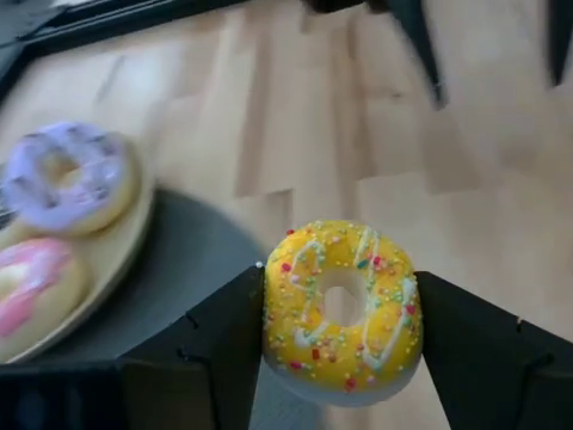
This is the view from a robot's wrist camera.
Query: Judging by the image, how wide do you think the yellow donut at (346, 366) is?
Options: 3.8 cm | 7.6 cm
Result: 3.8 cm
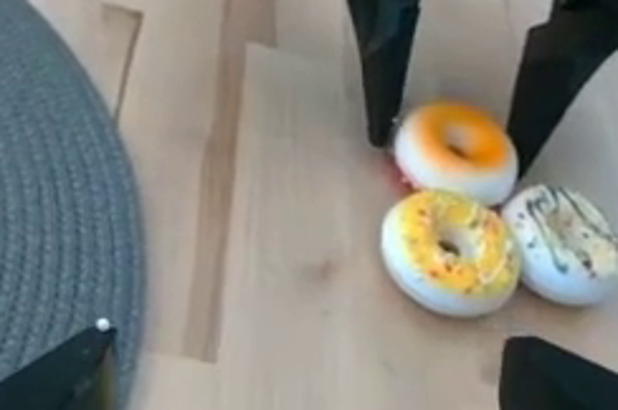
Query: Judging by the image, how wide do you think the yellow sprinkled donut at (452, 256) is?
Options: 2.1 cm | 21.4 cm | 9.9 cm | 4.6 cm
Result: 4.6 cm
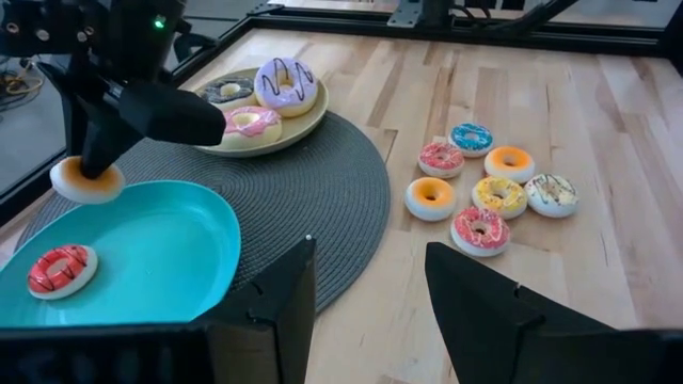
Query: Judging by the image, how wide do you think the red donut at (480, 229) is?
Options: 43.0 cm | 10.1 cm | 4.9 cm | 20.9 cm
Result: 4.9 cm
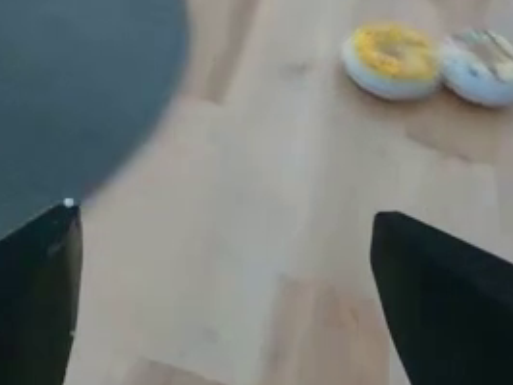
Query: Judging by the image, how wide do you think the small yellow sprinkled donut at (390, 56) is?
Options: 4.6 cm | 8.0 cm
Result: 4.6 cm
